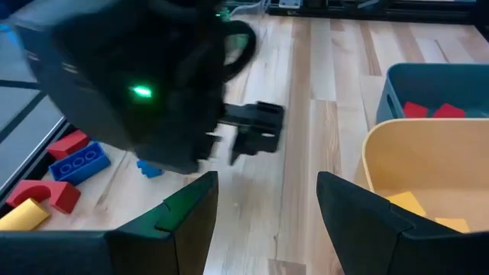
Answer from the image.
For a straight-on approach to the red arch at (42, 193), what lateral and vertical repositioning does the gripper need first? A rough figure will do. Answer: Aligning the claw with the red arch at (42, 193) in the gripper's frame takes 0.26 meters left and 0.11 meters down.
How far to go forward till I'm level with the red arch at (42, 193)? A rough figure will do. Answer: The forward offset of the red arch at (42, 193) from the gripper's fingertips along the tool axis is 0.16 meters.
